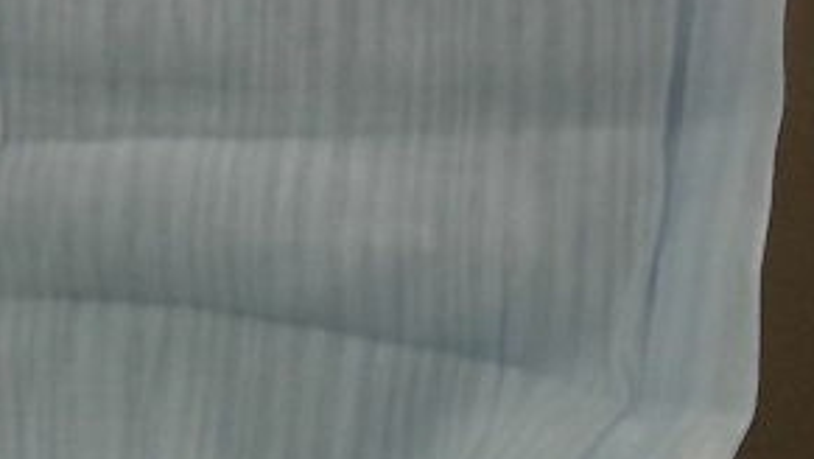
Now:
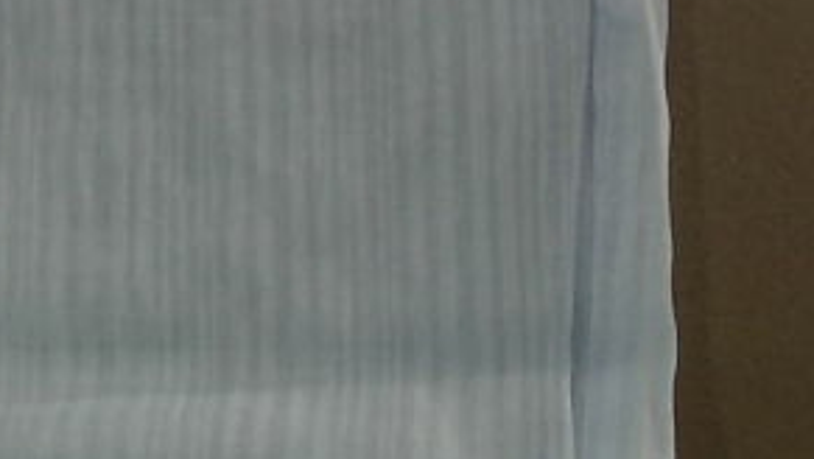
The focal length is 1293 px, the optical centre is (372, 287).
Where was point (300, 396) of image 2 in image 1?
[362, 145]
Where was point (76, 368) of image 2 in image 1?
[114, 104]
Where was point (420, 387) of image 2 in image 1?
[496, 138]
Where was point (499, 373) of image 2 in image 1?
[585, 124]
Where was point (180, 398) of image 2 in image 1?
[228, 142]
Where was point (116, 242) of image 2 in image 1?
out of view
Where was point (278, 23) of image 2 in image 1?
out of view
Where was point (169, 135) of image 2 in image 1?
out of view
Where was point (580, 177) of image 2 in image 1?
out of view
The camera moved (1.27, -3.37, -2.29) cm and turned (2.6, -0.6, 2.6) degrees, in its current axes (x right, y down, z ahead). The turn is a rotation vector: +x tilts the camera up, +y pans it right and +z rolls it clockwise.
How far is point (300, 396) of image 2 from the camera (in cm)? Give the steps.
In image 1: (362, 145)
Lens distortion: small
With the camera's turn undone = (362, 145) rotated by (-2.6, 0.6, -2.6) degrees = (370, 204)
Disparity in y = 204 - 396 = -192 px
Pixels from centre = 204 - 287 = -83 px
Depth = (focal length * move down - pixels from centre * move ahead) / disparity = (1293 * (-3.37) - (-83) * (-2.29)) / (-192) = (-4357.41 - 190.07) / (-192) = -4547.48 / (-192) = 23.7 cm
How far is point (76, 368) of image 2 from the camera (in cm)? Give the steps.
In image 1: (114, 104)
Lens distortion: small
With the camera's turn undone = (114, 104) rotated by (-2.6, 0.6, -2.6) degrees = (123, 175)
Disparity in y = 175 - 368 = -193 px
Pixels from centre = 175 - 287 = -112 px
Depth = (focal length * move down - pixels from centre * move ahead) / disparity = (1293 * (-3.37) - (-112) * (-2.29)) / (-193) = (-4357.41 - 256.48) / (-193) = -4613.89 / (-193) = 23.9 cm
